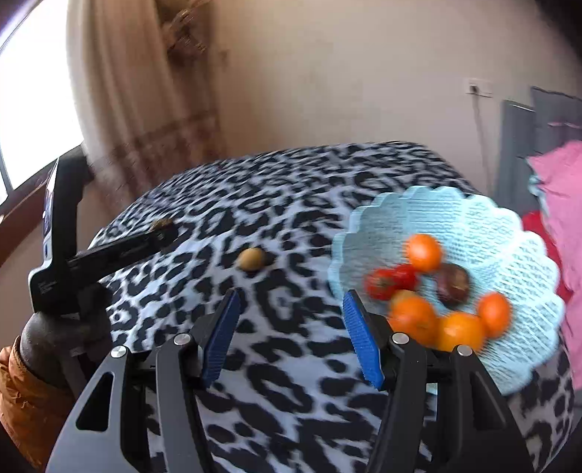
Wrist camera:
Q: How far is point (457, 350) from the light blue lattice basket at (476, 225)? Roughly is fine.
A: 8 inches.
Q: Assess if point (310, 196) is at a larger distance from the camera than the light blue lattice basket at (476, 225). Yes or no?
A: Yes.
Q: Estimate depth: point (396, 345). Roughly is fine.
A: 3 inches.
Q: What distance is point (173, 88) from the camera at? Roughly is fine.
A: 32 inches.
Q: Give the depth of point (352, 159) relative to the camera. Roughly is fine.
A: 17 inches.
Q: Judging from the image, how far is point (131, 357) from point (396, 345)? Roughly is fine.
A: 4 inches.
